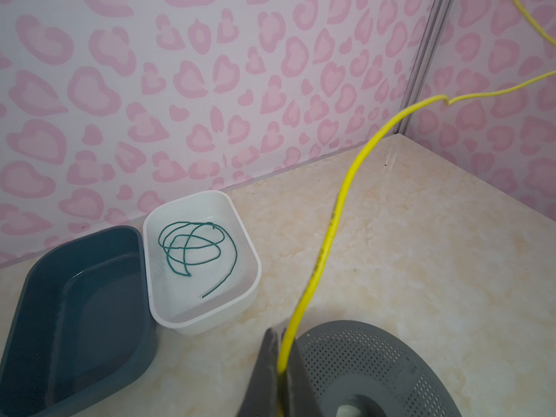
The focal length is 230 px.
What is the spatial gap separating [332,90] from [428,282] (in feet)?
1.532

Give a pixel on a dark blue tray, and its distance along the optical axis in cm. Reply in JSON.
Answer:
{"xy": [72, 307], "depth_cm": 38.5}

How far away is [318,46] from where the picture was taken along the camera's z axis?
0.524 metres

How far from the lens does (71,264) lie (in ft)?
1.341

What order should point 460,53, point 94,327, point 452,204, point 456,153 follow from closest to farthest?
point 94,327, point 452,204, point 460,53, point 456,153

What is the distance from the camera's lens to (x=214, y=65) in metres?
0.453

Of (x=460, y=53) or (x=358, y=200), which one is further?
(x=460, y=53)

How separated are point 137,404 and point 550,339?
0.584 metres

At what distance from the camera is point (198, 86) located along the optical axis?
0.461 m

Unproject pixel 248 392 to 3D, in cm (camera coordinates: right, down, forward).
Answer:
(-0.8, 4.7, 6.4)

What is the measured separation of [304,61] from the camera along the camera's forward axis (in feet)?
1.734

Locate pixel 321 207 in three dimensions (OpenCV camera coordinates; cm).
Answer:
(9.9, -0.1, 53.8)

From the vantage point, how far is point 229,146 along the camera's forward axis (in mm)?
561

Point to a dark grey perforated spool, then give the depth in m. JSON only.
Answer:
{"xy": [368, 360], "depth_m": 0.269}

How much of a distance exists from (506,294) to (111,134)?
0.743 metres

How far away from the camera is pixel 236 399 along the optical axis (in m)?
0.301

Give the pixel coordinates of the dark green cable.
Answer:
(191, 248)

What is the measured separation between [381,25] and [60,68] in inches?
25.82

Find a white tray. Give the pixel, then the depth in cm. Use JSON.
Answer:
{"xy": [205, 323], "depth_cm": 32.7}

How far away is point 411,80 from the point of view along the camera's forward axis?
700 mm

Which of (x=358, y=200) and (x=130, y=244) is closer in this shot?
(x=130, y=244)
